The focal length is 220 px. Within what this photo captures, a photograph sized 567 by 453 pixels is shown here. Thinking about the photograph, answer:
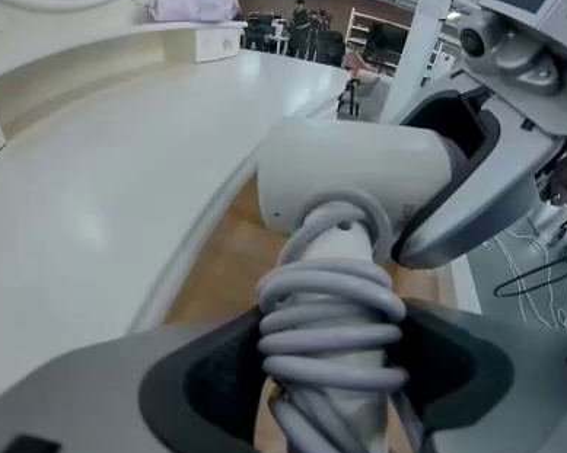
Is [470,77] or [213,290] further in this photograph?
[213,290]

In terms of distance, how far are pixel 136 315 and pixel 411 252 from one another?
133mm

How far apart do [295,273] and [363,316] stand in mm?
35

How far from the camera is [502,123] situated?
6.0 cm

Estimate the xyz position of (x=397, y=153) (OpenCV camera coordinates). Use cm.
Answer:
(5.9, -3.8, 10.0)

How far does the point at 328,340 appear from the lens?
0.081 meters

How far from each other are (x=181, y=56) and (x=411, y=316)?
22.67 inches

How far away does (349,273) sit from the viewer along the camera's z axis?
0.288ft

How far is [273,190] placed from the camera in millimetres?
117

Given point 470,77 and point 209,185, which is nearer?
point 470,77

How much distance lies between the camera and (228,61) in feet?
1.396

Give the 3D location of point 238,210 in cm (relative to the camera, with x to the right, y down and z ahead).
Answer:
(-6.4, -2.2, 31.2)

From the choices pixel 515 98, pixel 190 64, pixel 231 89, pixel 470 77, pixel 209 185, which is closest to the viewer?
pixel 515 98

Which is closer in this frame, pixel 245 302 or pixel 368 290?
pixel 368 290

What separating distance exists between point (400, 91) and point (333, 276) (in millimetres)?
2397

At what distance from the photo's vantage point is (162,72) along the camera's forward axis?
338mm

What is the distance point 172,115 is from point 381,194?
24.2cm

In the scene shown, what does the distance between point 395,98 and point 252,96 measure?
220.4 cm

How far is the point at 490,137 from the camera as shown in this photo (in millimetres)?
65

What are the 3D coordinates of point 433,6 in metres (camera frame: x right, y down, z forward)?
(1.217, -1.876, 1.013)

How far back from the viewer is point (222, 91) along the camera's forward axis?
29.0 centimetres

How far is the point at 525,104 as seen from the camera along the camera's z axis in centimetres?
4.9

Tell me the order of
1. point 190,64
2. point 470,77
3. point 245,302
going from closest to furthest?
point 470,77 → point 245,302 → point 190,64
